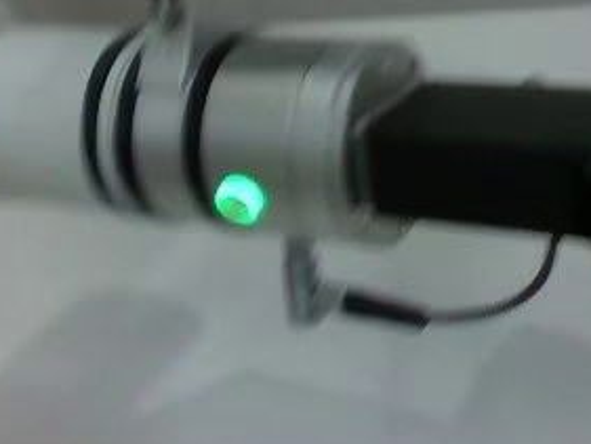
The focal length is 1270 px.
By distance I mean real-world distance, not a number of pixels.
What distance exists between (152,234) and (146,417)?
0.113 metres

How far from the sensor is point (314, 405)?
1.520 ft

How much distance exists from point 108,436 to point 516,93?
0.647 ft

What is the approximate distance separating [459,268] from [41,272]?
17.8cm

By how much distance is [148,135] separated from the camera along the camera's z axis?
0.405 meters

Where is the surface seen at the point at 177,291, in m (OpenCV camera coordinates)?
(-0.048, 0.028, 0.527)

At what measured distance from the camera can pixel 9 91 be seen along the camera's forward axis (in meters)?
0.422

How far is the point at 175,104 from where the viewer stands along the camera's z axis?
400 mm

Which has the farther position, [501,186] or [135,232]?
[135,232]

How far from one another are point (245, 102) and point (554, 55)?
0.309 metres

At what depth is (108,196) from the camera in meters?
0.422

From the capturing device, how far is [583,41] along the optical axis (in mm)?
667

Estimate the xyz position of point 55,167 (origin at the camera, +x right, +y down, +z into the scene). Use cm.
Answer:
(-7.9, -1.8, 42.0)

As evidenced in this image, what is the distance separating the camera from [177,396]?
47.7cm

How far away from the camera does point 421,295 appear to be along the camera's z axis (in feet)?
1.662

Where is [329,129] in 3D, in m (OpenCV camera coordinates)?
(0.010, -0.027, 0.377)

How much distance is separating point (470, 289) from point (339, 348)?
0.060 m

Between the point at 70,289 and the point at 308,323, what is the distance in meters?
0.110

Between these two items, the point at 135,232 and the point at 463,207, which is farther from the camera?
the point at 135,232

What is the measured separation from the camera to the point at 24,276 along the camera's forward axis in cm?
54.8
